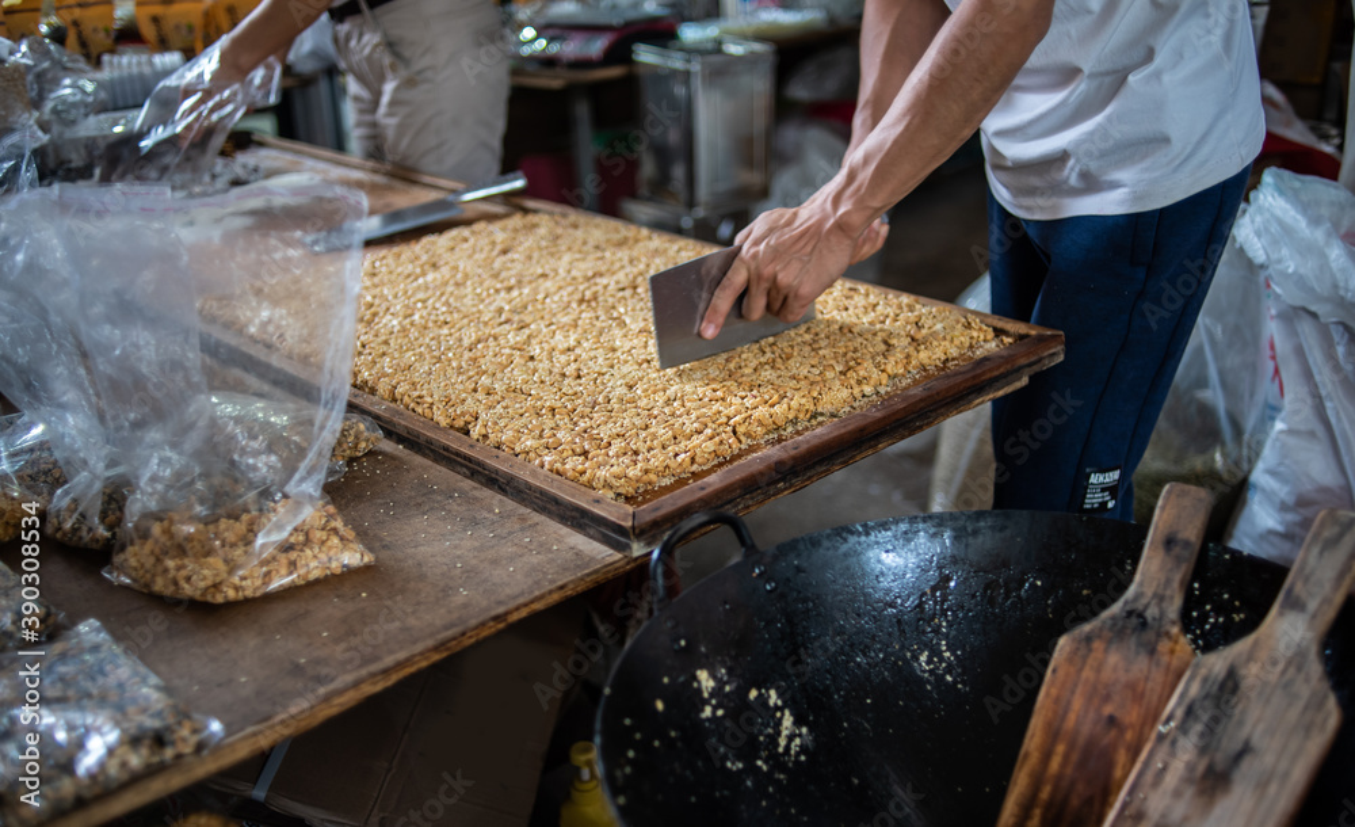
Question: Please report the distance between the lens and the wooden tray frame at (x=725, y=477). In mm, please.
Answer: 1231 mm

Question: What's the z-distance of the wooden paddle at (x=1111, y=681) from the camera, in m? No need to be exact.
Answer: 1.08 m

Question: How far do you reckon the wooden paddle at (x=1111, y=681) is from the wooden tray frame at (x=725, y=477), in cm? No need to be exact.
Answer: 39 cm

